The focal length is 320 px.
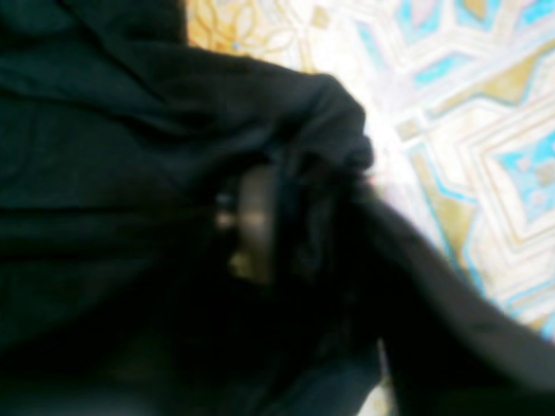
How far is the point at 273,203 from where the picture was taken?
0.092 metres

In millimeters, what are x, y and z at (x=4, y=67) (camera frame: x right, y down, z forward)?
(-89, -46, 109)

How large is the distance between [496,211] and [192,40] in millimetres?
119

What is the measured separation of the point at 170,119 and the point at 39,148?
0.155 feet

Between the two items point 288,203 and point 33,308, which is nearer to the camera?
point 288,203

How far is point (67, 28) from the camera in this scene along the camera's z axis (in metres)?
0.108

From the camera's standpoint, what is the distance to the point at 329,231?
9.8cm

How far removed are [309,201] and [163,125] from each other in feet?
0.176

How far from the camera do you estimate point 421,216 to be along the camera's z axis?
10.9 centimetres

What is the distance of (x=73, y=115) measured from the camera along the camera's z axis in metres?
0.111

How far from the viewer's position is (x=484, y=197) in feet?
0.345

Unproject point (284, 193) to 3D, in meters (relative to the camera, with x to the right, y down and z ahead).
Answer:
(0.002, -0.004, 0.097)

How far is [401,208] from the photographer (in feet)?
0.360

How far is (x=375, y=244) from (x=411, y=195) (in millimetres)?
40

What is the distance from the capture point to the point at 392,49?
10.6 cm

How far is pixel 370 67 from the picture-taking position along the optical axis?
107 mm

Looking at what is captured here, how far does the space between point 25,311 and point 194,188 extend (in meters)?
0.076

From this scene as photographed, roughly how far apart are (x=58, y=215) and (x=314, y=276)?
89mm

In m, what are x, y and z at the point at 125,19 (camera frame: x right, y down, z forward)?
(-0.049, -0.061, 0.106)
